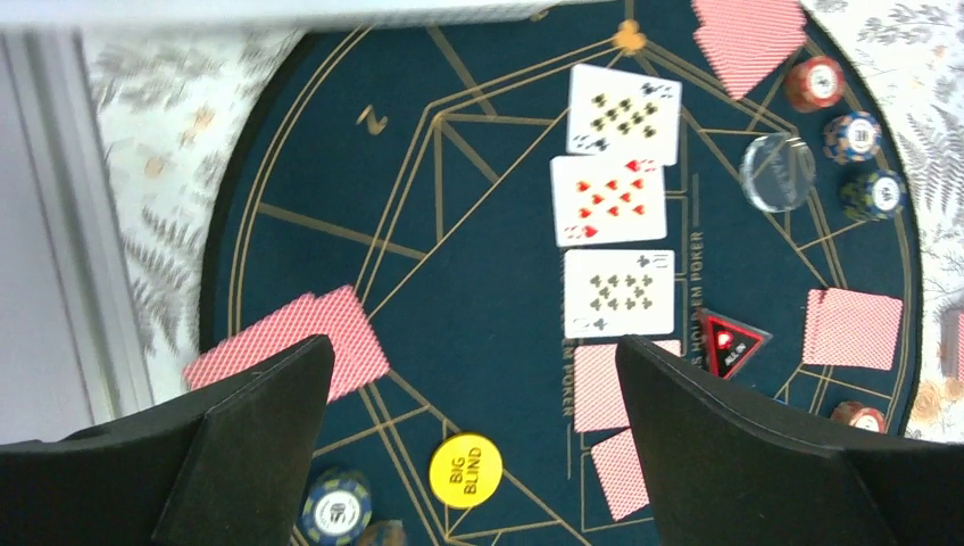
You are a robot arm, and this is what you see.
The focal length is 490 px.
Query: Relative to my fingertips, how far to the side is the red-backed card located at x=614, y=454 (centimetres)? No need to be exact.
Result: 10cm right.
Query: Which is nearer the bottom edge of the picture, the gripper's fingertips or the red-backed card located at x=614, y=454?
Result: The red-backed card located at x=614, y=454.
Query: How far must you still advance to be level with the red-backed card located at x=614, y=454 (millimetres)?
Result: Approximately 52mm.
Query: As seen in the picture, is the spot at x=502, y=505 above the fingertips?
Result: No.
